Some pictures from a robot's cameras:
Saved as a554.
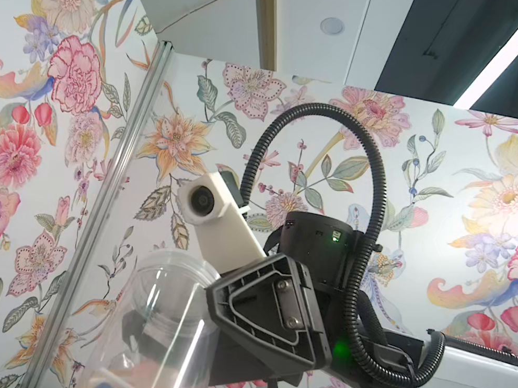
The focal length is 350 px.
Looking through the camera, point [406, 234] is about 843 mm away.
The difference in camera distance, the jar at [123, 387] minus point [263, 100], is -832 mm.
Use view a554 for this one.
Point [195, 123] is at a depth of 953 mm.
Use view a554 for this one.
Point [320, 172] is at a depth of 888 mm.
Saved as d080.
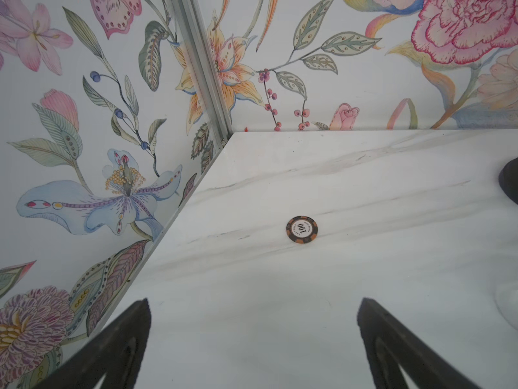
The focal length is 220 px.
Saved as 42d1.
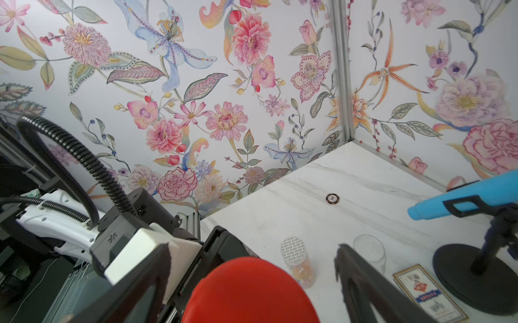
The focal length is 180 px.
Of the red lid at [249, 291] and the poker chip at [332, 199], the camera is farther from the poker chip.
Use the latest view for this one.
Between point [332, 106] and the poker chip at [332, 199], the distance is 368 mm.
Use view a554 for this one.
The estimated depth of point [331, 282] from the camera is 304 mm.
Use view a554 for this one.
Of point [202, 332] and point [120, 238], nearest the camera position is point [202, 332].
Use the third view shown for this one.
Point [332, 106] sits 751 mm from the camera.
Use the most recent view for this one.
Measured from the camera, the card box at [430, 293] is 339 mm away.
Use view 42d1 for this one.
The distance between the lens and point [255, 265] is 88 mm.
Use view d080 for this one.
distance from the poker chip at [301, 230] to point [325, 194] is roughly 70 mm
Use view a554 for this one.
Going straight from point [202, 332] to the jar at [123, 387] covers 43 mm.
